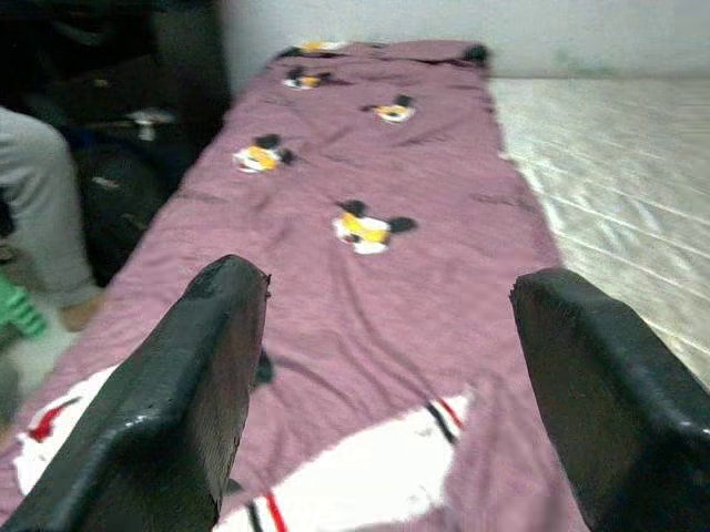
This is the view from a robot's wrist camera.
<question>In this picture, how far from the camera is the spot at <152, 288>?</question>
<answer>approx. 62.0 centimetres</answer>
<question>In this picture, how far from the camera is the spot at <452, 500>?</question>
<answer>approx. 34.3 centimetres</answer>
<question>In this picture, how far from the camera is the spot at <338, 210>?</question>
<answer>approx. 75.4 centimetres</answer>
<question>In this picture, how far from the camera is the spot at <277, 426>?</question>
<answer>approx. 45.2 centimetres</answer>
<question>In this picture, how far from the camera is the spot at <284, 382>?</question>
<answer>approx. 49.1 centimetres</answer>
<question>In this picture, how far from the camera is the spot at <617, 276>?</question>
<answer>approx. 63.6 centimetres</answer>
